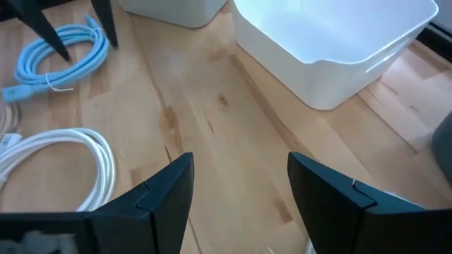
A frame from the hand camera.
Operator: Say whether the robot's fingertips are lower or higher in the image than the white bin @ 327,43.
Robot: The robot's fingertips are lower in the image.
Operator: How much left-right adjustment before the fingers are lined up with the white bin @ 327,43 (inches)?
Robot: That's 5.2in to the right.
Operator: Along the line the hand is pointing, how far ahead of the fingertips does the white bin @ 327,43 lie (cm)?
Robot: Approximately 24.2cm.
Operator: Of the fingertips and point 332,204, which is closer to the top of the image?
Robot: The fingertips are nearer the top of the image than point 332,204.
